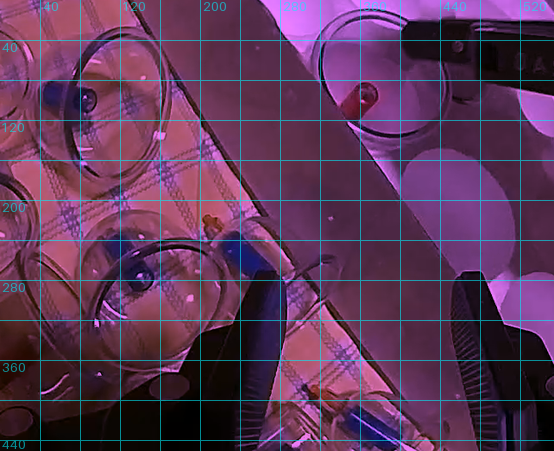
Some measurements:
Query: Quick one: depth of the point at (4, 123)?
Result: ~26.0 cm
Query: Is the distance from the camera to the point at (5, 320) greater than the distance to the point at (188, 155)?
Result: No
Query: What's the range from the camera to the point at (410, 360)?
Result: ~25.6 cm
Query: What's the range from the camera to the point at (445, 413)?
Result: ~25.7 cm
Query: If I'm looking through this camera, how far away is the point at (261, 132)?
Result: ~25.8 cm
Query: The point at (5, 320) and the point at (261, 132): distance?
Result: ~15.7 cm
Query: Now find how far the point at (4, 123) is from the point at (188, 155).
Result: ~10.7 cm
